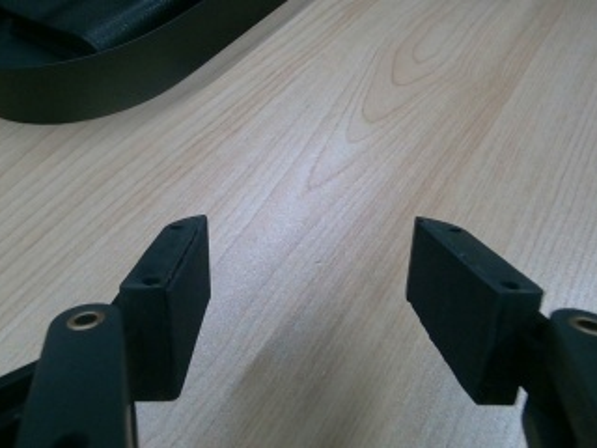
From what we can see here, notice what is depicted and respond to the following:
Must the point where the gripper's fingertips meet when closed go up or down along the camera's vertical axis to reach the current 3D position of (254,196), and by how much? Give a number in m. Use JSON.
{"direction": "up", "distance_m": 0.018}

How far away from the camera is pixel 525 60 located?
20.5 centimetres

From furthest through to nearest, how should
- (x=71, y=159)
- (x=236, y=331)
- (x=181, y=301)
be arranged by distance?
1. (x=71, y=159)
2. (x=236, y=331)
3. (x=181, y=301)

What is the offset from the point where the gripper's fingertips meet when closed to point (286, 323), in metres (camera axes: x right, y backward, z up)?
(-0.006, -0.017, -0.025)

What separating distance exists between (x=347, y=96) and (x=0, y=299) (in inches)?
6.53

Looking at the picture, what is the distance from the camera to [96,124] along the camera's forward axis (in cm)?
18.7

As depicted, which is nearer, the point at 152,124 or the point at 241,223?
the point at 241,223

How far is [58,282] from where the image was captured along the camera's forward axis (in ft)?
0.457

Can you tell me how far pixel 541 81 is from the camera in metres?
0.195

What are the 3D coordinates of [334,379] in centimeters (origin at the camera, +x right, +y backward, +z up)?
(1.1, -12.1, -4.6)

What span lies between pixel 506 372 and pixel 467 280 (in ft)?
0.055

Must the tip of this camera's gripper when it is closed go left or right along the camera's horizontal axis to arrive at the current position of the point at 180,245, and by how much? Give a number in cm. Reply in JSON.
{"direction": "left", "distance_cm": 2.7}

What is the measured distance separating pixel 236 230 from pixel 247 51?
116mm

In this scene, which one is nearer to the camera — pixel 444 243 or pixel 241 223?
pixel 444 243

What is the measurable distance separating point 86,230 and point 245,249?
64 millimetres

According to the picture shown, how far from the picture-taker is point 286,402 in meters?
0.117

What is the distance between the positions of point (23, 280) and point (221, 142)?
0.095 metres

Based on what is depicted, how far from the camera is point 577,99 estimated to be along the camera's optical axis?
0.187 m

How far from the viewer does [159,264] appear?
77mm

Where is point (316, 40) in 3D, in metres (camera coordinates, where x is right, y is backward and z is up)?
(0.009, -0.221, 0.100)

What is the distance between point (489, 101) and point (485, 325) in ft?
0.483

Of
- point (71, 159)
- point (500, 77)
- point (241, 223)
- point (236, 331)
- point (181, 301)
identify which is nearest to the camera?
point (181, 301)

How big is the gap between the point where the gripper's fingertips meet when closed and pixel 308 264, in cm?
3.0

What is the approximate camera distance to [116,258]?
14.5cm

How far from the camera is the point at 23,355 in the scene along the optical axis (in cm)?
12.4

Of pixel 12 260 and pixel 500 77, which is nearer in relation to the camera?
pixel 12 260

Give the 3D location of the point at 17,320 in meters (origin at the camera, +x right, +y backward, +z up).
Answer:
(-0.096, -0.132, -0.033)
